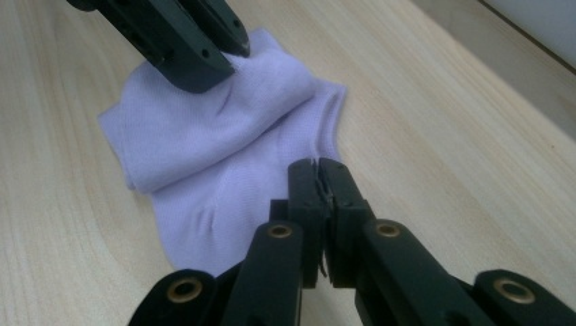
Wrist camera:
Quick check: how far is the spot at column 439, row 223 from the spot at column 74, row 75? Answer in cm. 19.7 cm.
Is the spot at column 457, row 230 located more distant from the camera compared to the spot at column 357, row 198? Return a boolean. True
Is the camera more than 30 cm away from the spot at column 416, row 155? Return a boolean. False
